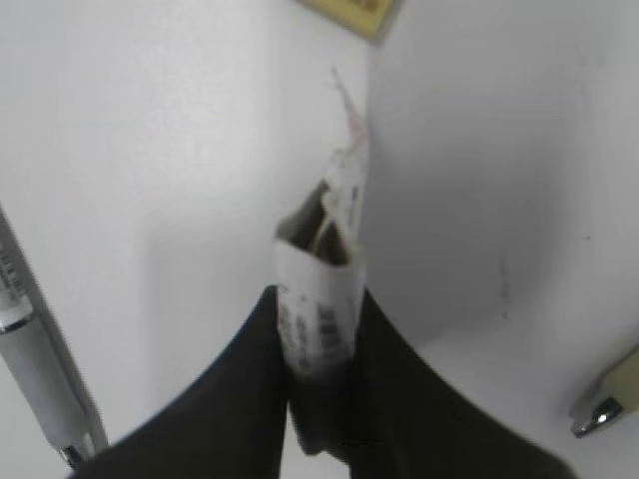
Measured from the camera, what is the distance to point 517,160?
0.415 feet

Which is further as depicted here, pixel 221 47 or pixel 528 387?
pixel 528 387

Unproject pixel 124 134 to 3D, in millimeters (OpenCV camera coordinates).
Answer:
(-49, -22, 123)

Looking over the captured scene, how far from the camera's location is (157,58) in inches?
4.65

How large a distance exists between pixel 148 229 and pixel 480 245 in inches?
3.51

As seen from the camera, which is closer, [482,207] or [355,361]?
[355,361]

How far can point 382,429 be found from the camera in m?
0.065

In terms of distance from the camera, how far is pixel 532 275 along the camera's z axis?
13.6 centimetres

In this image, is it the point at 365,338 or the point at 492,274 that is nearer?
the point at 365,338

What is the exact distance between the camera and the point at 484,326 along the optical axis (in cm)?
14.0

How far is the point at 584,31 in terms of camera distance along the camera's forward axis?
11.8 cm

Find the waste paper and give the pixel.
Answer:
[322,278]

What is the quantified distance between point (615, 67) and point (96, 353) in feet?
0.513

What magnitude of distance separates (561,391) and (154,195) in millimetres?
130

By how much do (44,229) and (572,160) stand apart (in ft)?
0.454

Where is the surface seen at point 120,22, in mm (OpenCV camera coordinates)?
(-47, -47, 116)

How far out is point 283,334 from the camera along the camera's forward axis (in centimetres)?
9.3

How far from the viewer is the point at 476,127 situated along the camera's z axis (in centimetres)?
12.4
